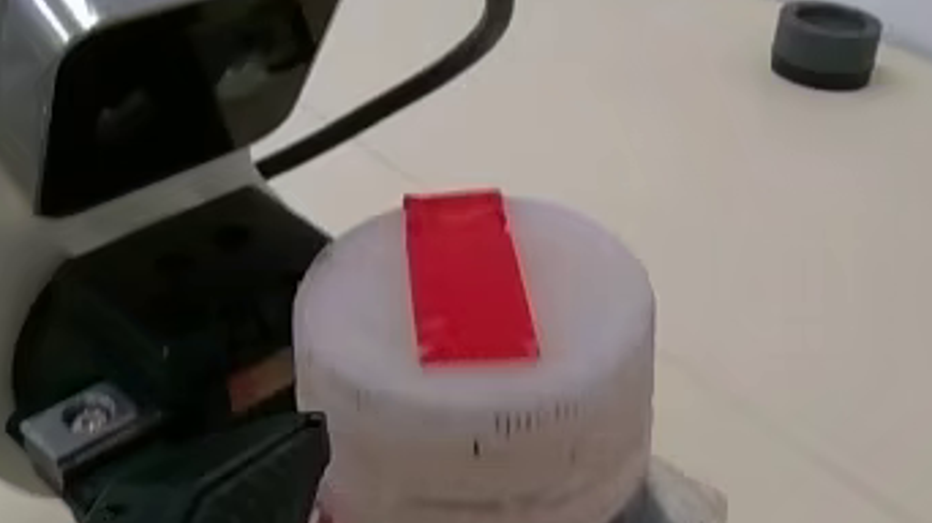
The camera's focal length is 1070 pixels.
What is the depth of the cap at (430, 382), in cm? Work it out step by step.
Actual size ≈ 4.2 cm
Opposite edges: (298, 382), (652, 382)
Apparent size = 652 - 298 = 354 px
Depth = focal length × actual size / apparent size = 1070 × 4.2 / 354 = 12.7 cm
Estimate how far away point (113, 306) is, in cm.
15.5
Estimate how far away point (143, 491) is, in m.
0.078
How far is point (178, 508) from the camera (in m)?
0.075
